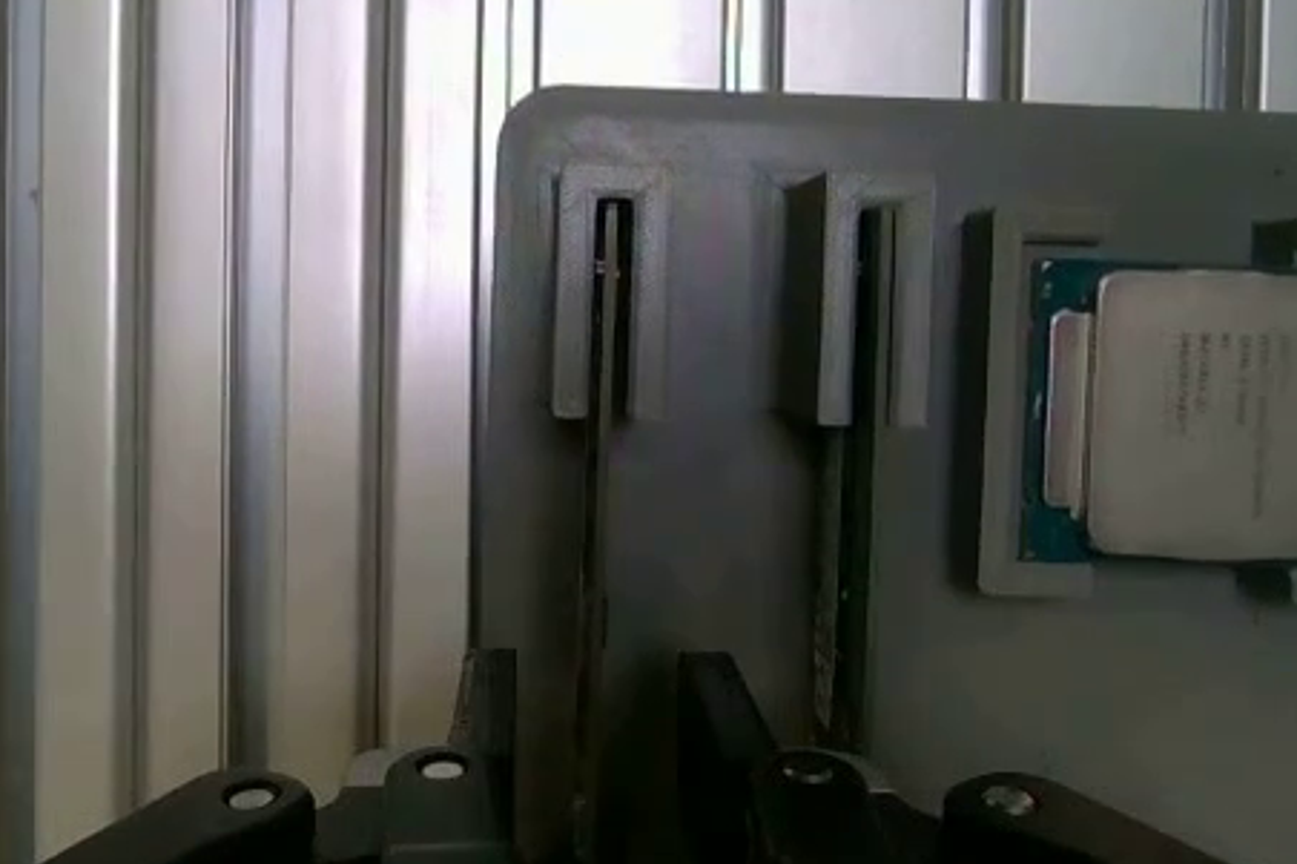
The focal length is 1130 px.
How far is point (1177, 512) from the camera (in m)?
0.163
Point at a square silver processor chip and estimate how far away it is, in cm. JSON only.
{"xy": [1215, 363], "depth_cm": 16.3}
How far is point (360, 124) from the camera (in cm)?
18.1
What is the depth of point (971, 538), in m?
0.176
